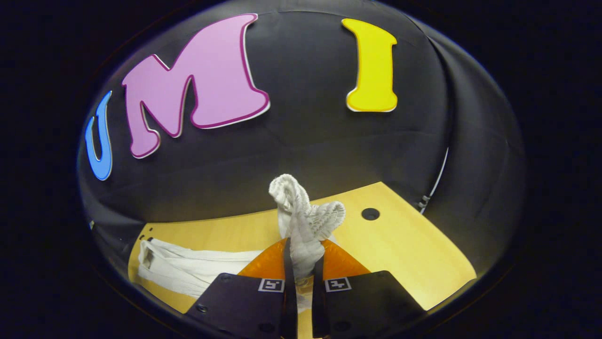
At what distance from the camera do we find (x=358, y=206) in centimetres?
41.1

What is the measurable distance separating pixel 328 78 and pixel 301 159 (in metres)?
0.22

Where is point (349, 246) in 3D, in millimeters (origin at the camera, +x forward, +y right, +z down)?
(302, 111, 192)

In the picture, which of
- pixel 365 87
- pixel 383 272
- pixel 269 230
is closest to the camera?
pixel 383 272

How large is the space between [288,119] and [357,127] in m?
0.17

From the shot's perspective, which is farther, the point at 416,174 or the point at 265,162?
the point at 416,174

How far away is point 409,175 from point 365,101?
38.8 centimetres

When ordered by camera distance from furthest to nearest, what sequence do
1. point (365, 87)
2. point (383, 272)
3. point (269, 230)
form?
point (269, 230), point (365, 87), point (383, 272)

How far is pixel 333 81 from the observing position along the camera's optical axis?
9.61 inches

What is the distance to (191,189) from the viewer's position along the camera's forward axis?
330mm

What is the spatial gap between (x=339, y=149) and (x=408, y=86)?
300 mm

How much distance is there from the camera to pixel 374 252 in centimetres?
26.8

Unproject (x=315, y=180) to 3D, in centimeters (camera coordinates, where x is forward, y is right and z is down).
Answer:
(40.7, 3.8, 2.1)

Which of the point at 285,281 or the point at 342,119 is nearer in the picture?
the point at 285,281

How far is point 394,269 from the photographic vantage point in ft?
0.69

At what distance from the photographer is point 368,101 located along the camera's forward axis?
28.4cm

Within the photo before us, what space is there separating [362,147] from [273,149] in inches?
9.04

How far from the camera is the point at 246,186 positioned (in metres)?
0.37

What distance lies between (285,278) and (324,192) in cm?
39.3

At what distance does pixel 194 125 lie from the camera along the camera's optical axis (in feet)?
0.77

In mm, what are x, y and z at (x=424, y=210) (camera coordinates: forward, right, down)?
(488, 548, 187)

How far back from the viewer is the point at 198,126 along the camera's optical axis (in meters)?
0.23

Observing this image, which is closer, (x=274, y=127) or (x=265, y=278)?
(x=265, y=278)
